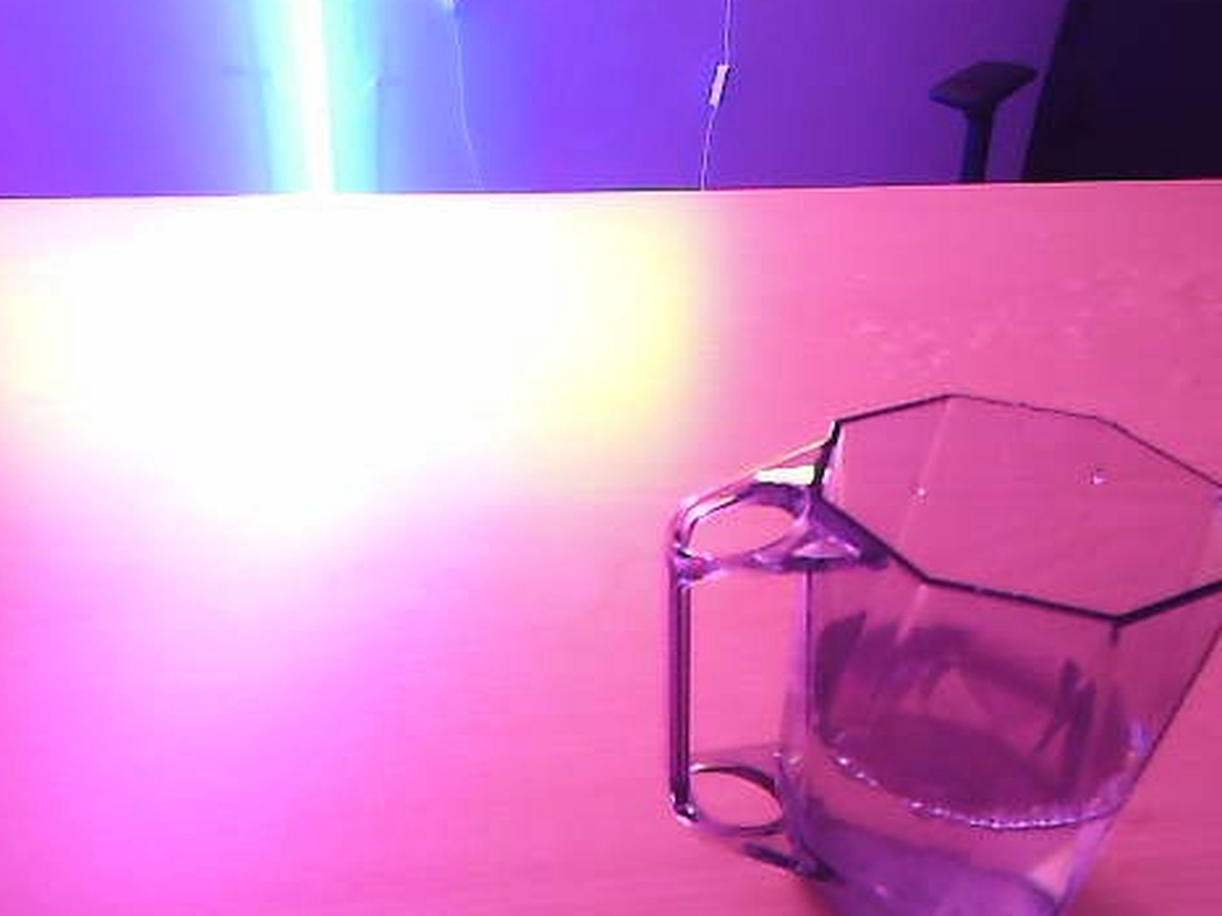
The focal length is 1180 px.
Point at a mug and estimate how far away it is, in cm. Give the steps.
Location: (990, 768)
Opposite edges: (682, 509), (1144, 765)
Size in pixels = √((1144 − 682)² + (765 − 509)²) = 528 px
True size ≈ 9.9 cm
Depth = focal length × true size / size in pixels = 1180 × 9.9 / 528 = 22.1 cm
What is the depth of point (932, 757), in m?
0.225
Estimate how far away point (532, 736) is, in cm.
31.8
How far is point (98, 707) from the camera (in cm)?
32.2
